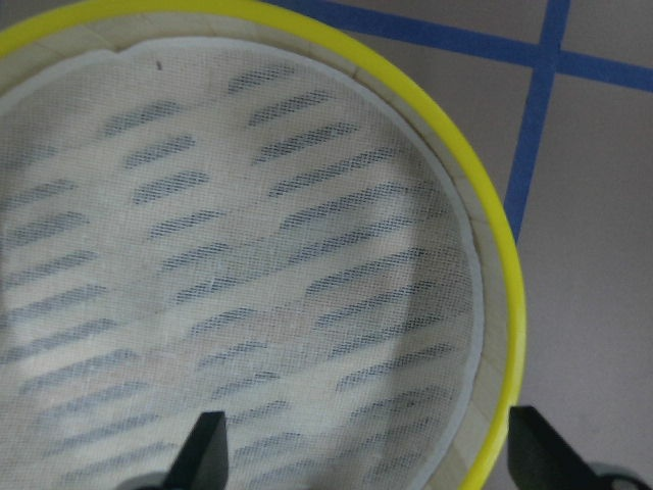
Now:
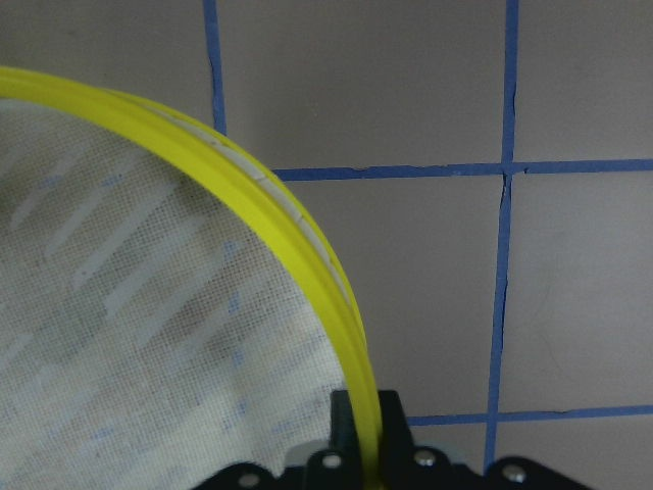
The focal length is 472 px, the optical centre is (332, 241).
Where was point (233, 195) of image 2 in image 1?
moved
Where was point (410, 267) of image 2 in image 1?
out of view
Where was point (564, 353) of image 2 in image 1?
out of view
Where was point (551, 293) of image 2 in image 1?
out of view
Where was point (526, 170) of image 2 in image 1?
out of view
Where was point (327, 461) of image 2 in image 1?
on the gripper
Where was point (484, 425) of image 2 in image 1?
out of view
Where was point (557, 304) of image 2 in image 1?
out of view
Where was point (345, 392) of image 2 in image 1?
on the gripper
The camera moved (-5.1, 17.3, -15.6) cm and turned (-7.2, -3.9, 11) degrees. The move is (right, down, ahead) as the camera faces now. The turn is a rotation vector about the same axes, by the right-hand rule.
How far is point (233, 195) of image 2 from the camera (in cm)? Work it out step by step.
Match in image 1: it moved, so can't triangulate
Depth ≈ 13.0 cm
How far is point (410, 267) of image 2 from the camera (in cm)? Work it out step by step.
Match in image 1: out of view, so can't triangulate
Depth ≈ 41.7 cm
